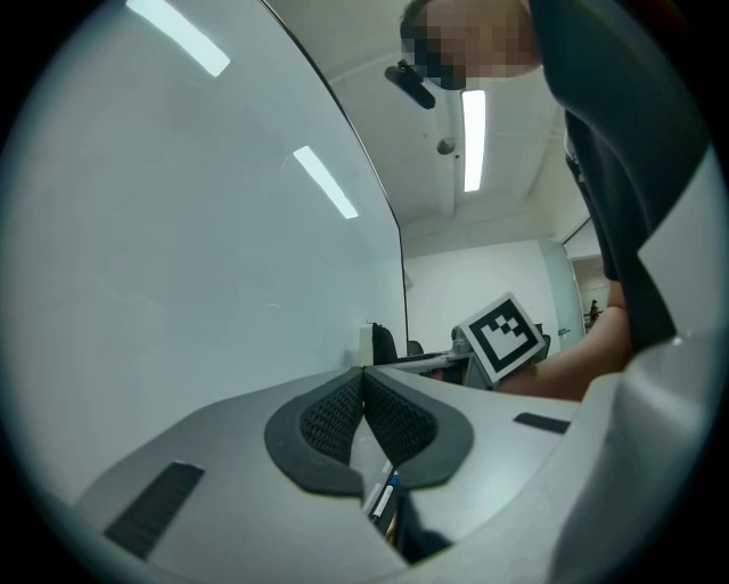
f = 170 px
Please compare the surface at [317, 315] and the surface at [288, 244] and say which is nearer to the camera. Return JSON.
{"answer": "surface at [288, 244]"}
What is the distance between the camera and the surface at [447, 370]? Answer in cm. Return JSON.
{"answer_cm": 15.9}
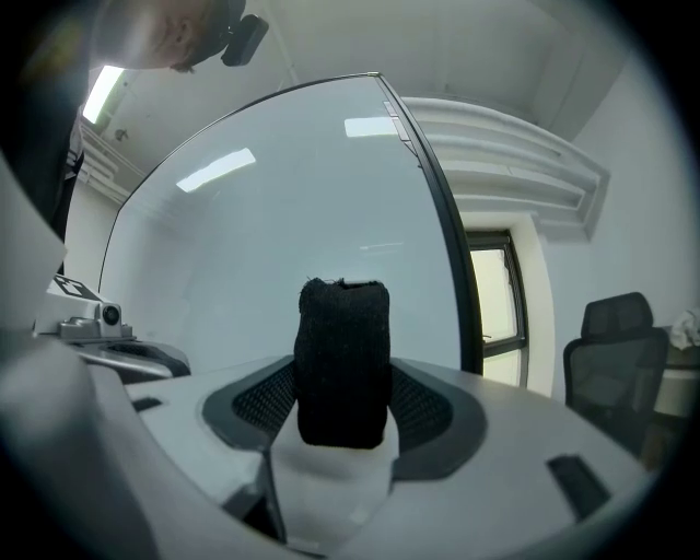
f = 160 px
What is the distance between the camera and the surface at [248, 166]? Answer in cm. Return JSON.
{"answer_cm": 20.7}
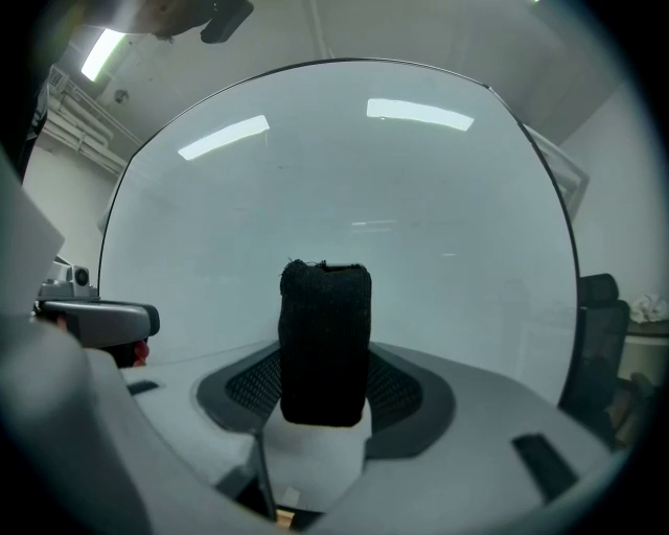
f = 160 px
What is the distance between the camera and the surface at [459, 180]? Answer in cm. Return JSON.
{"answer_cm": 14.3}
